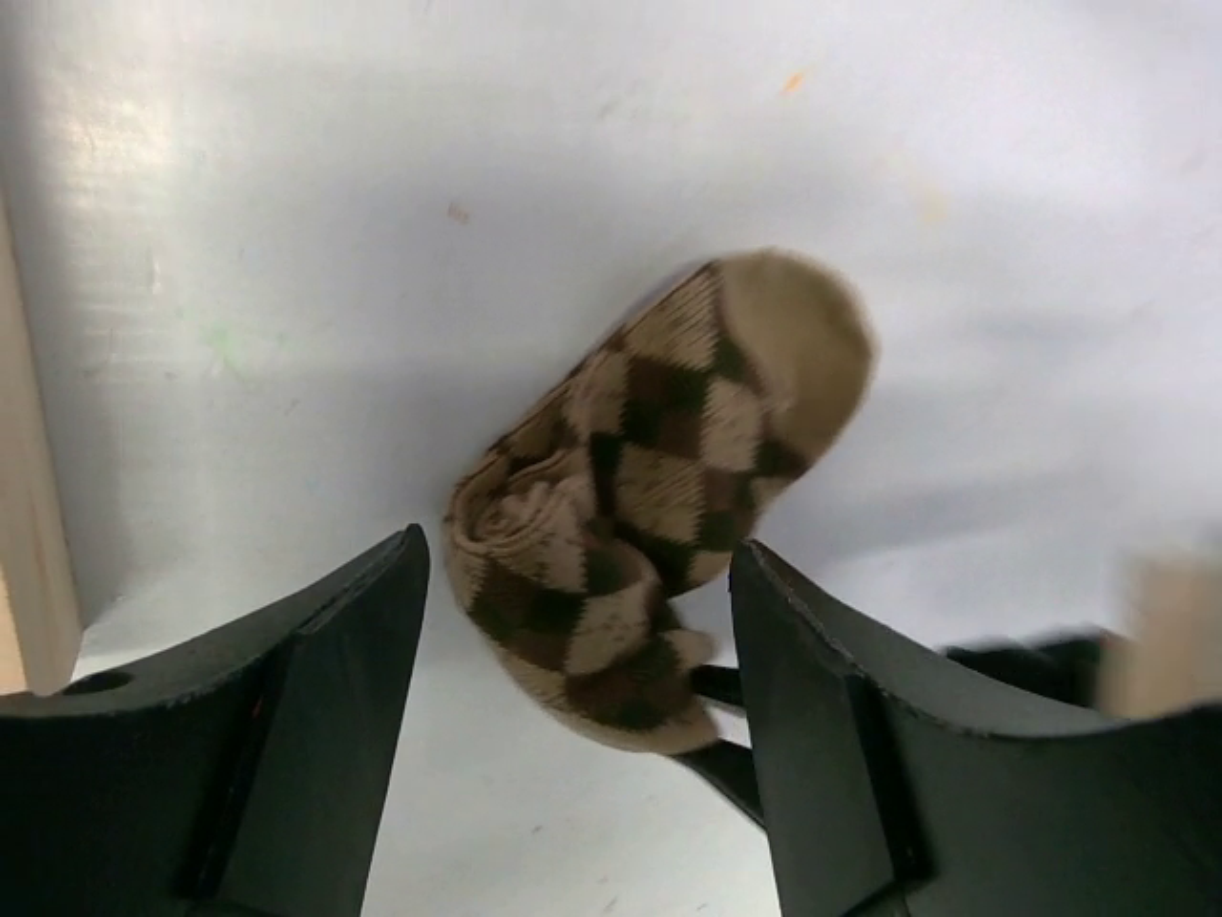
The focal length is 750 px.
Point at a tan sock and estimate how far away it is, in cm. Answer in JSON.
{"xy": [617, 497], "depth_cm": 21.9}
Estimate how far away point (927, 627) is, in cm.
32.5
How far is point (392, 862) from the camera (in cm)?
23.5
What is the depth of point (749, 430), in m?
0.221
